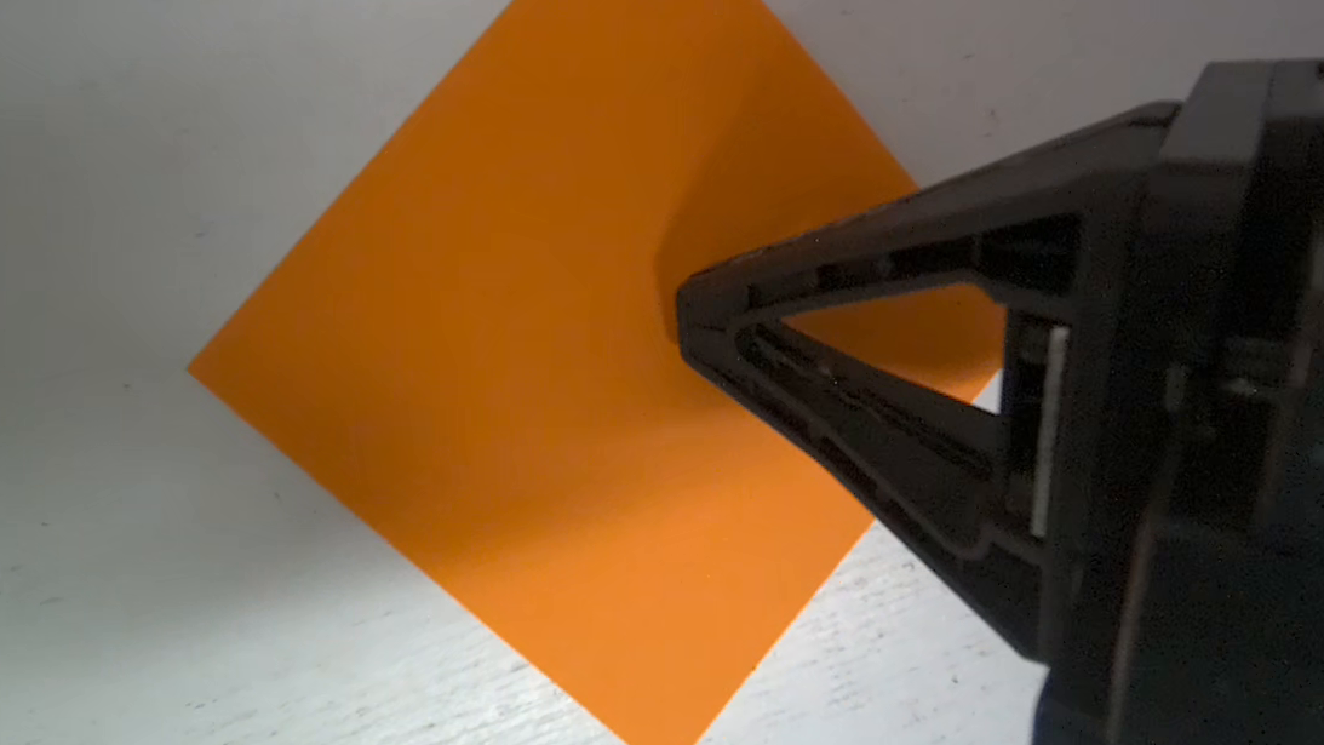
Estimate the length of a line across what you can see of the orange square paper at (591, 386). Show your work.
Physical size ≈ 11.9 cm
Edges: (426, 574), (845, 98)
Apparent size = sqrt((845 - 426)^2 + (574 - 98)^2) = 634 px
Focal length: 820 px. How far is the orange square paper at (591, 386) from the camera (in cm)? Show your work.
Depth = focal length * physical size / apparent size = 820 * 11.9 / 634 = 15.4 cm
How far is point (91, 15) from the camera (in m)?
0.133
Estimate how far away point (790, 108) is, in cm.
16.0
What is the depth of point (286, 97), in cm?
14.1
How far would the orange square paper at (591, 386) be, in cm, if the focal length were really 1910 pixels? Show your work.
Depth = focal length * physical size / apparent size = 1910 * 11.9 / 634 = 35.9 cm
